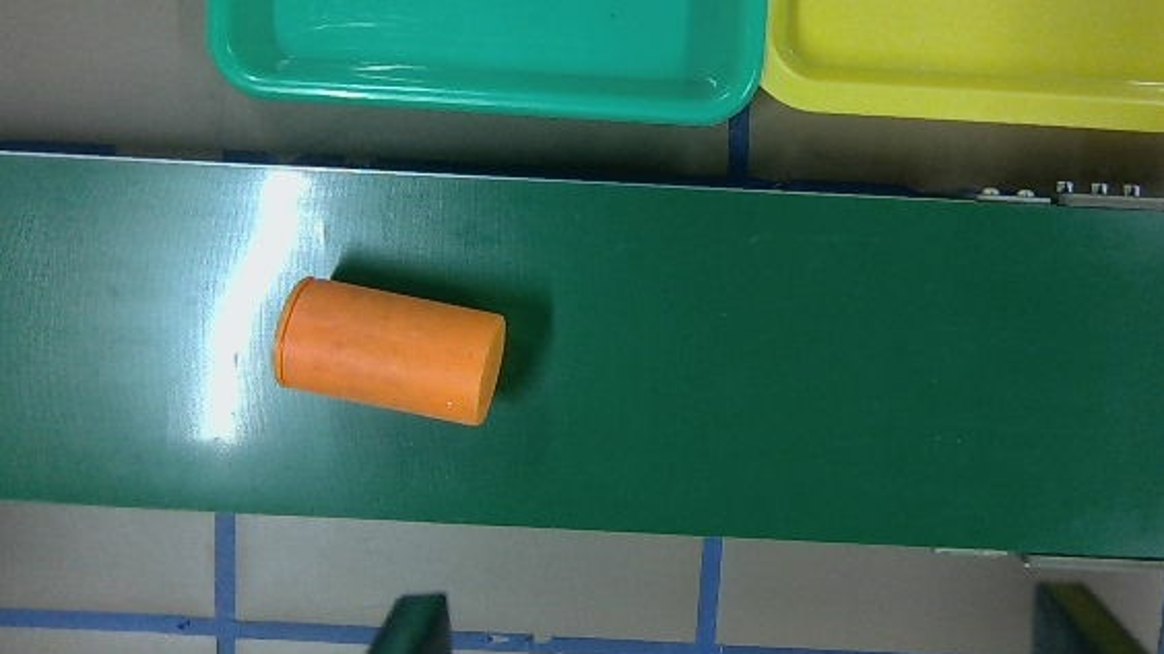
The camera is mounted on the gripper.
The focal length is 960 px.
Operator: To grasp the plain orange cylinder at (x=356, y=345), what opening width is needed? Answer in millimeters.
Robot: 45
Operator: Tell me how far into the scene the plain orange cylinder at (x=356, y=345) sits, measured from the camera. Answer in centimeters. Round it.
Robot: 38
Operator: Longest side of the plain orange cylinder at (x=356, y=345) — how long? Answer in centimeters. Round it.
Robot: 9
